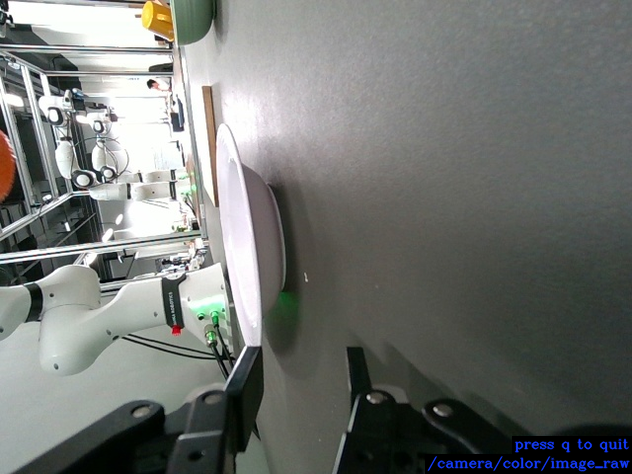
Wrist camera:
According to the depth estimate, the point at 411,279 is 14.5 centimeters from the camera.
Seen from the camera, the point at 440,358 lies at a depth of 13.4 centimeters.
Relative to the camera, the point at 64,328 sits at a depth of 75.9 centimeters.
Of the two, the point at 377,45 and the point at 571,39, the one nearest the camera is the point at 571,39.
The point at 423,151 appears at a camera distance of 12.8 centimeters.
